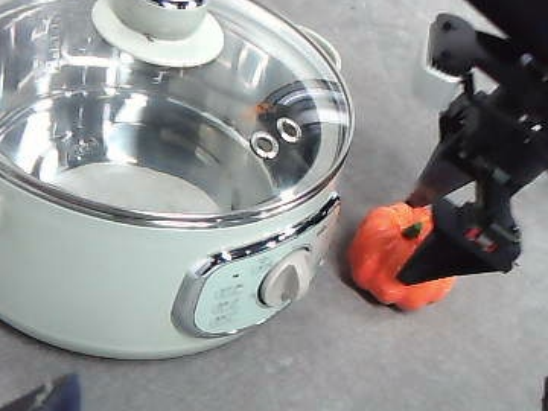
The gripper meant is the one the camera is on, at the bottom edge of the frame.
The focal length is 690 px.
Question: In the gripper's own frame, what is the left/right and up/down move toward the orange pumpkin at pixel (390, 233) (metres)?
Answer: Move the gripper 0.053m right and 0.087m down.

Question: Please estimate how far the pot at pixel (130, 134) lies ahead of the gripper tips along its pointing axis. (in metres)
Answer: Something like 0.378m.

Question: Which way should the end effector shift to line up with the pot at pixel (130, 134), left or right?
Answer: Going by the photo, left.

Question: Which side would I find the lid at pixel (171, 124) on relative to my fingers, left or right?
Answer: Easy: left.

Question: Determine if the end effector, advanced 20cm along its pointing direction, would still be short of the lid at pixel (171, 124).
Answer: Yes

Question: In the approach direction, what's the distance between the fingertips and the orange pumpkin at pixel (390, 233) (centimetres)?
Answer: Looks like 34.9cm.

